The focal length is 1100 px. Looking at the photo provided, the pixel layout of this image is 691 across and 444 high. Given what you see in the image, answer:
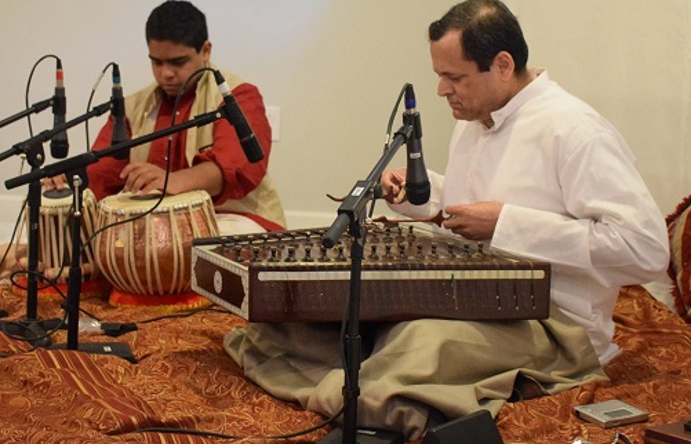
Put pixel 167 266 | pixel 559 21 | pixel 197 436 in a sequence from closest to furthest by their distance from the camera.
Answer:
pixel 197 436 → pixel 167 266 → pixel 559 21

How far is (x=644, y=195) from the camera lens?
9.55ft

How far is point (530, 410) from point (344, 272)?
56 centimetres

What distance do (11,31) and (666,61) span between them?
3.39m

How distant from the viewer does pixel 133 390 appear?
9.29ft

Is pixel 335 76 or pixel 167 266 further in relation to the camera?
pixel 335 76

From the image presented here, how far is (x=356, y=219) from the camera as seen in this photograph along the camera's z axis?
7.02 ft

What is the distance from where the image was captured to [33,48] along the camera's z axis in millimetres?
5779

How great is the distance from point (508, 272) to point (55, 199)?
201cm

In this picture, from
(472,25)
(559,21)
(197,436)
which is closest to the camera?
(197,436)

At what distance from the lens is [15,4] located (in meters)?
5.77

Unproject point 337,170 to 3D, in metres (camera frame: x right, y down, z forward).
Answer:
(-0.04, -0.26, 5.59)

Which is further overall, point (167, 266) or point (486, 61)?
point (167, 266)

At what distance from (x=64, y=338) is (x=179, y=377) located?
23.1 inches

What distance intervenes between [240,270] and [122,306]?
130 cm

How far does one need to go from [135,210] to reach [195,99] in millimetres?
699

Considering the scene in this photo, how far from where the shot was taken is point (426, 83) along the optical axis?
17.9ft

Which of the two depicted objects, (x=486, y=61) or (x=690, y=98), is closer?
(x=486, y=61)

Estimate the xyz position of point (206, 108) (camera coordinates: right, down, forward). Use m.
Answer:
(-0.54, -0.44, 4.27)

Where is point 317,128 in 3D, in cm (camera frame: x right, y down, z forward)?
(-14, -47, 557)

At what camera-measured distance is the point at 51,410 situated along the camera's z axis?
255cm

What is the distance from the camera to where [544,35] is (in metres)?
4.76

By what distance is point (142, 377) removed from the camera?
9.75ft
